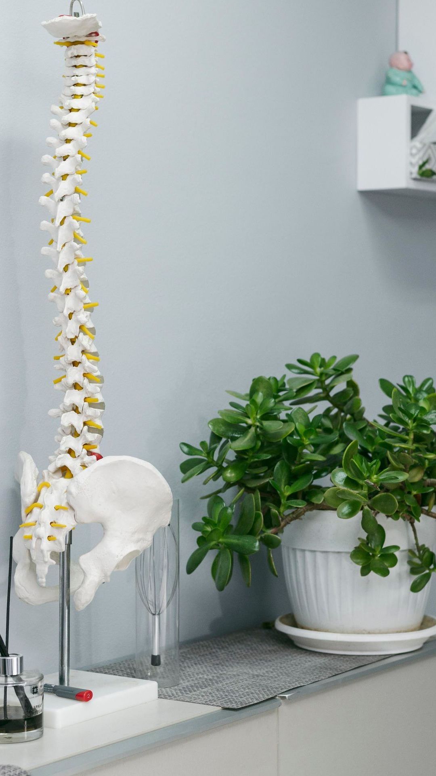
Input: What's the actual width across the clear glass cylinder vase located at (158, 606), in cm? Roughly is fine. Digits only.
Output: 6
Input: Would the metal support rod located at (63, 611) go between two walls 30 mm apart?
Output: yes
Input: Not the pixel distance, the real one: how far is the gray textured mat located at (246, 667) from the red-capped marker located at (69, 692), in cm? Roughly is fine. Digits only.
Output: 34
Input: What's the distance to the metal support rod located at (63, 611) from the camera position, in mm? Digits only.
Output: 1955
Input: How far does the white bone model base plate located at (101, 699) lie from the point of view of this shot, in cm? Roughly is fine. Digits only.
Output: 193
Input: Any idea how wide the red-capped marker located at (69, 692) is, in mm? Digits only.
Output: 14
